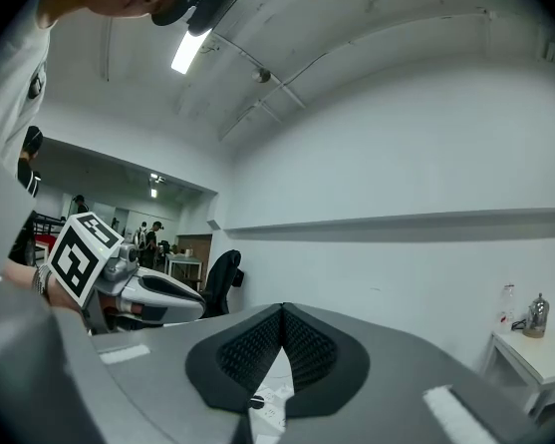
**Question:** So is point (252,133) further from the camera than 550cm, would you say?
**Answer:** No

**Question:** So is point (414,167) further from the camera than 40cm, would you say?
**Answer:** Yes

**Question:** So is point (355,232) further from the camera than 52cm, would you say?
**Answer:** Yes

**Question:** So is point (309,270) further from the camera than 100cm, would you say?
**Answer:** Yes

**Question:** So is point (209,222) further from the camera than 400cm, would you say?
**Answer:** No

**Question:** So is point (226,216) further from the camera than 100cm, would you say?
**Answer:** Yes

